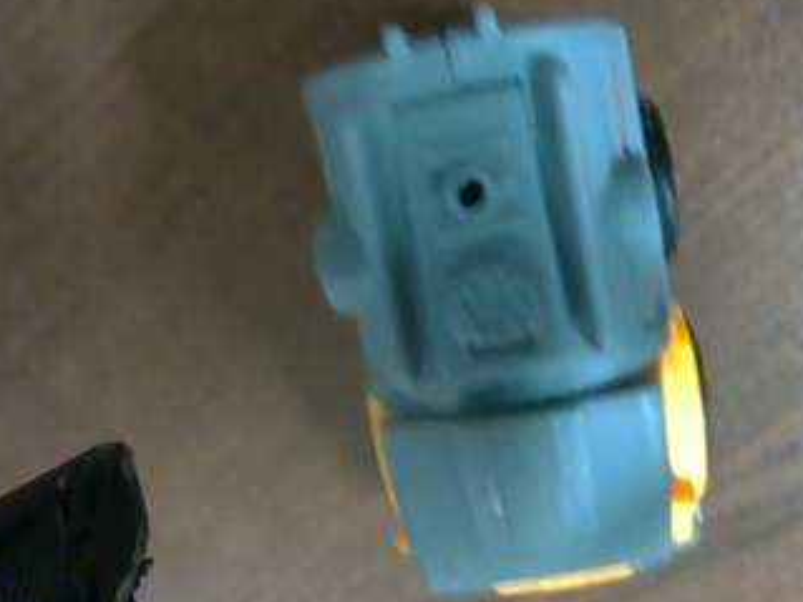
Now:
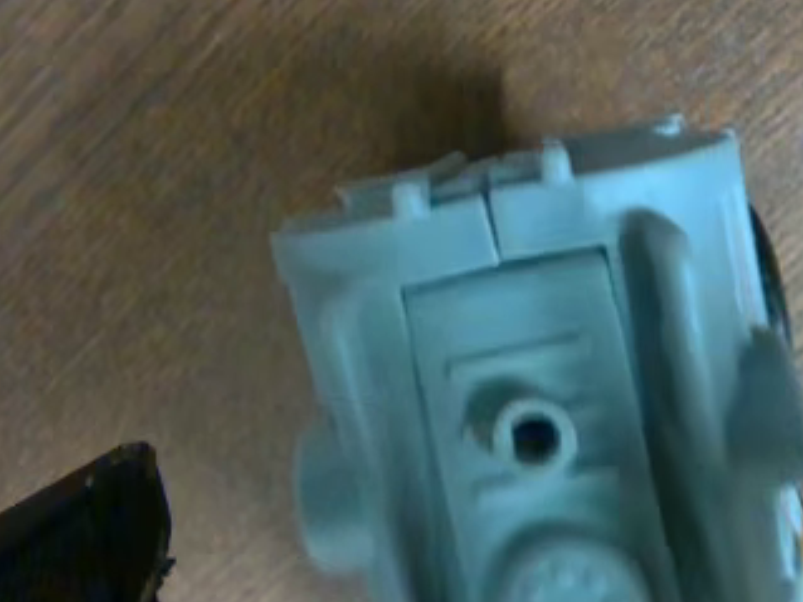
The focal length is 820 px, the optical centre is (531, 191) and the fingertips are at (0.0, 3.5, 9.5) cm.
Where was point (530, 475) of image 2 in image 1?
[468, 219]
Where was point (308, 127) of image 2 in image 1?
[325, 50]
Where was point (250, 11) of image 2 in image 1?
out of view
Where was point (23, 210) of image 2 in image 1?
[100, 113]
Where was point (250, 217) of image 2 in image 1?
[278, 121]
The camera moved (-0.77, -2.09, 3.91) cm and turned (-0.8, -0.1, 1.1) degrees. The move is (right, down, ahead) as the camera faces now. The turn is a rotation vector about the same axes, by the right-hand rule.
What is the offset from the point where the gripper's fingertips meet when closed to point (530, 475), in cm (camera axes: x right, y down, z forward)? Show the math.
In image 1: (468, 219)
Lens distortion: small
Corrected for the turn = (468, 219) rotated by (0.8, 0.1, -1.1) degrees = (470, 209)
Shift in y = 209 - 475 = -266 px
Pixels from centre = 209 - 191 = 18 px
Depth = (focal length · move down - pixels from centre · move ahead) / shift = (820 · (-2.09) - 18 · 3.91) / (-266) = (-1713.8 - 70.38) / (-266) = -1784.18 / (-266) = 6.7 cm
Right of the camera = (x - centre x) · depth / focal length = (530 - 531) · 6.7 / 820 = 0.0 cm
Down from the camera = (y - centre y) · depth / focal length = (475 - 191) · 6.7 / 820 = 2.3 cm
Offset = (right, down, depth) - fingertips = (0.0, 2.3, 6.7) - (0.0, 3.5, 9.5) = (0.0, -1.2, -2.8) cm
Between the fingers? no
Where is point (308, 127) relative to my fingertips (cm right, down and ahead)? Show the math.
In image 1: (325, 50)
Lens distortion: small
Corrected for the turn = (325, 50) rotated by (0.8, 0.1, -1.1) degrees = (323, 42)
Shift in y = 42 - 127 = -85 px
Pixels from centre = 42 - 191 = -149 px
Depth = (focal length · move down - pixels from centre · move ahead) / shift = (820 · (-2.09) - (-149) · 3.91) / (-85) = (-1713.8 - (-582.59)) / (-85) = -1131.21 / (-85) = 13.3 cm
Right of the camera = (x - centre x) · depth / focal length = (308 - 531) · 13.3 / 820 = -3.6 cm
Down from the camera = (y - centre y) · depth / focal length = (127 - 191) · 13.3 / 820 = -1.0 cm
Offset = (right, down, depth) - fingertips = (-3.6, -1.0, 13.3) - (0.0, 3.5, 9.5) = (-3.6, -4.5, 3.8) cm
Between the fingers? no
